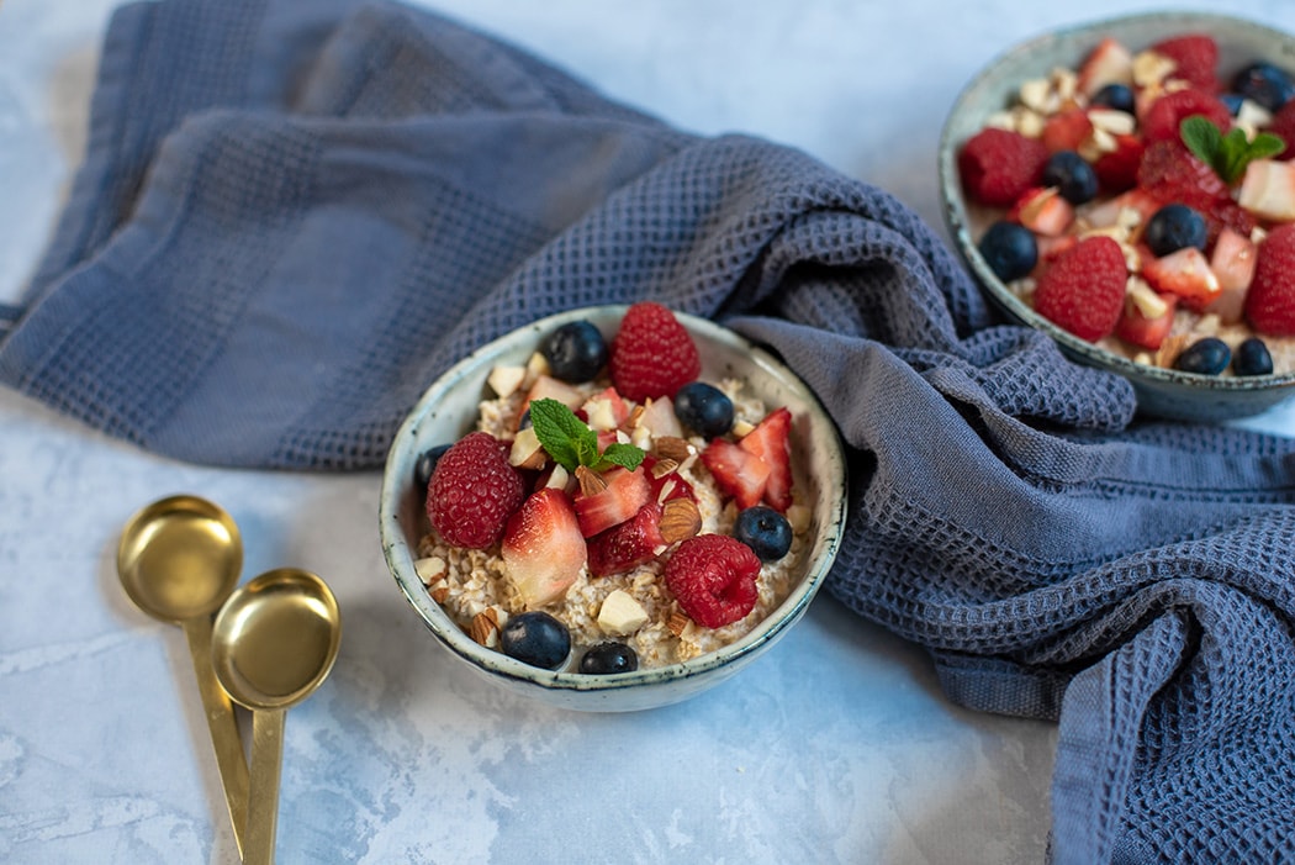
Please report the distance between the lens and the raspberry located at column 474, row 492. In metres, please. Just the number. 0.43
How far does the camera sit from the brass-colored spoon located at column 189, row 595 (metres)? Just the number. 0.47
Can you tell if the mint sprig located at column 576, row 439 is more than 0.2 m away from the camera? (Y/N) Y
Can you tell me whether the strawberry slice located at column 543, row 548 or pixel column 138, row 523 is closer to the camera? strawberry slice located at column 543, row 548
